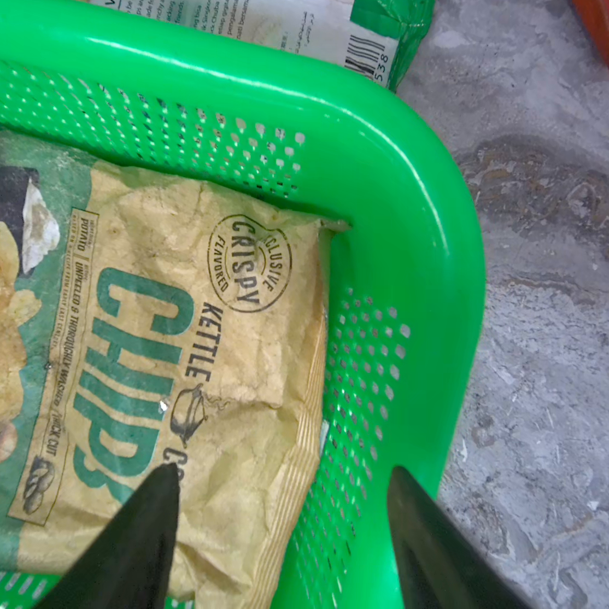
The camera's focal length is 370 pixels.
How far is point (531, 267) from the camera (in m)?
0.21
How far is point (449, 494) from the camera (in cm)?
22.1
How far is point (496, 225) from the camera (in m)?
0.21
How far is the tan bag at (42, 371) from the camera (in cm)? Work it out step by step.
True span: about 19.6 cm
Endpoints: (13, 567), (76, 150)
Span in pixels = sqrt((76 - 13)^2 + (567 - 150)^2) = 422 px
Depth = focal length * true span / span in pixels = 370 * 19.6 / 422 = 17.2 cm
